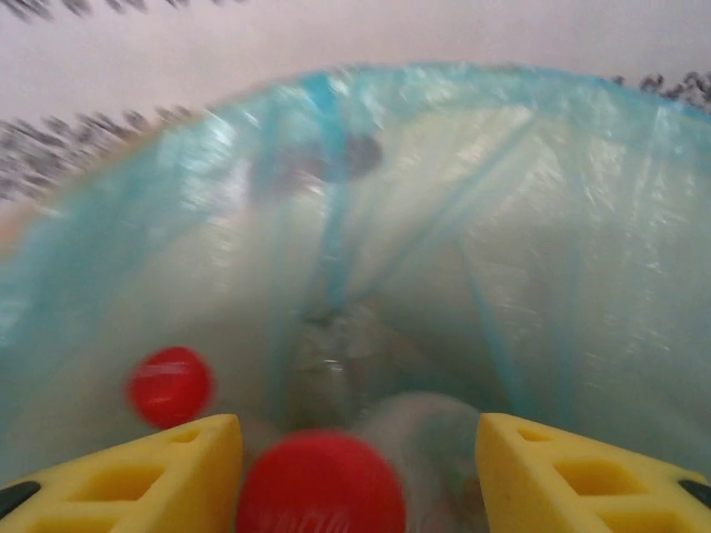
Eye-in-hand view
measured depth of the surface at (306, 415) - 9.7 in.
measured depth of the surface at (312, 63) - 11.1 in.
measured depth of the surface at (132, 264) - 6.5 in.
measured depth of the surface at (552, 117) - 7.0 in.
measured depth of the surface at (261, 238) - 8.2 in.
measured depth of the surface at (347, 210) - 8.8 in.
